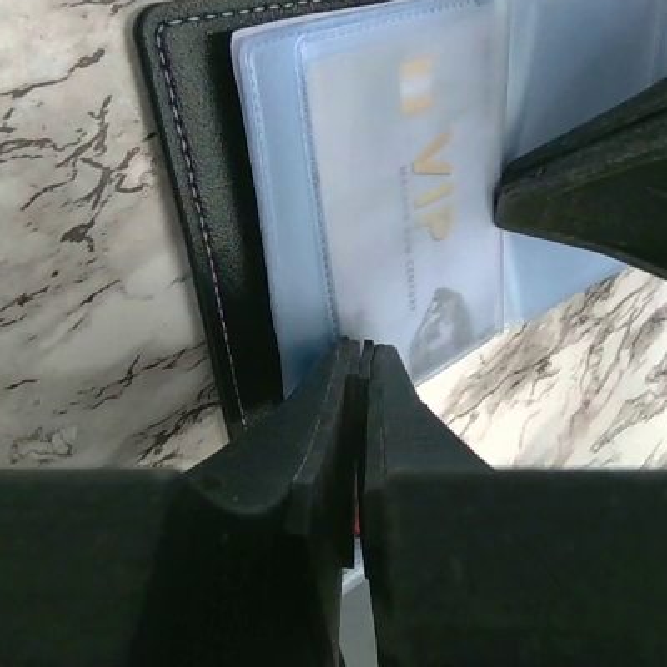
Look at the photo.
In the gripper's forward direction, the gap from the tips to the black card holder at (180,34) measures 0.8 inches.
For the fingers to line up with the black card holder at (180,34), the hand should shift 1.1 inches to the left.
